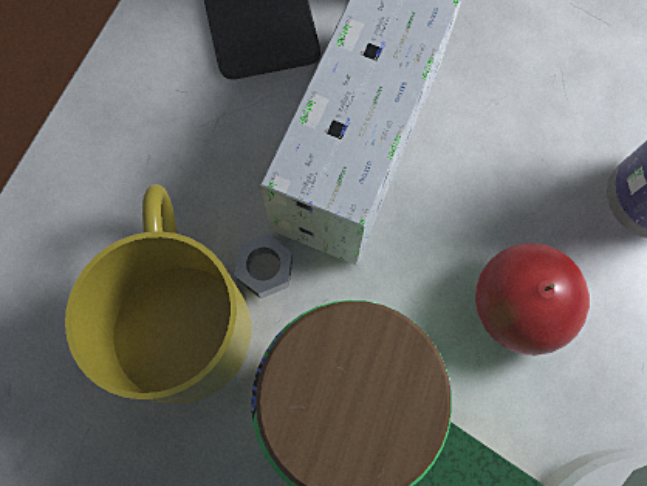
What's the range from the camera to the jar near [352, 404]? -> 11.4 inches
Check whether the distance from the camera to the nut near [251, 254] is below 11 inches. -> No
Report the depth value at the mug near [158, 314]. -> 17.2 inches
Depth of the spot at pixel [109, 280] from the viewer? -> 15.7 inches
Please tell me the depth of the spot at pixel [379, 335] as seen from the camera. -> 11.7 inches
